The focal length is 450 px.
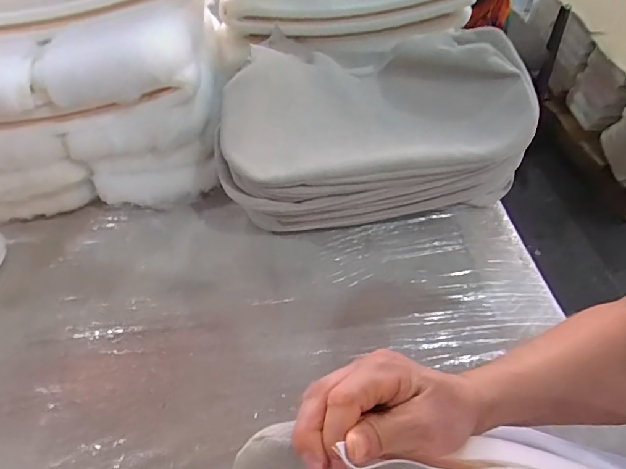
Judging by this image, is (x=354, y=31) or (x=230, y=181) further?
(x=354, y=31)

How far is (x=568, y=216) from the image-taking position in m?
1.571

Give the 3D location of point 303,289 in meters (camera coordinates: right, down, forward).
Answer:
(-0.014, 0.083, 0.681)

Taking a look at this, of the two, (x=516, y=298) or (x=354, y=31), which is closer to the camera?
(x=516, y=298)

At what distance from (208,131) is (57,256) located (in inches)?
12.88

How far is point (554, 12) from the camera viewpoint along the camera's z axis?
1.536 m

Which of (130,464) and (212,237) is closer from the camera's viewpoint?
(130,464)

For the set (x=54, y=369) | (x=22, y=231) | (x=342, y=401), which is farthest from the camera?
(x=22, y=231)

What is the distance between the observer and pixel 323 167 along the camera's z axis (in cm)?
62.1

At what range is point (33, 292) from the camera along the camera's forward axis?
0.705m

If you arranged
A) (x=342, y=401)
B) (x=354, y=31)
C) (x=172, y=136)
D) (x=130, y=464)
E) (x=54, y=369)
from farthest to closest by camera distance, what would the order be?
1. (x=354, y=31)
2. (x=172, y=136)
3. (x=54, y=369)
4. (x=130, y=464)
5. (x=342, y=401)

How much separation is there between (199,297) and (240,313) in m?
0.073

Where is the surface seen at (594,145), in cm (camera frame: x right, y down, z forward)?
(102.7, -32.5, 164.5)

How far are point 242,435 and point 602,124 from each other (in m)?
1.665

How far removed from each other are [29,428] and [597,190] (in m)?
1.735

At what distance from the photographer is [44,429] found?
577 mm

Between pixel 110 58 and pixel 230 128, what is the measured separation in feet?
0.606

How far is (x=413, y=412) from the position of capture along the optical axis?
0.300 metres

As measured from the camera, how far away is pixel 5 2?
67.9cm

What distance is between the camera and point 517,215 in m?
1.632

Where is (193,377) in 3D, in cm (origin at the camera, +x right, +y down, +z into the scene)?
(-16.0, 19.2, 60.5)

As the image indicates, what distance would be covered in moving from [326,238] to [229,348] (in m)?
0.234

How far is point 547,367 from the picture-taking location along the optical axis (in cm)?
36.7
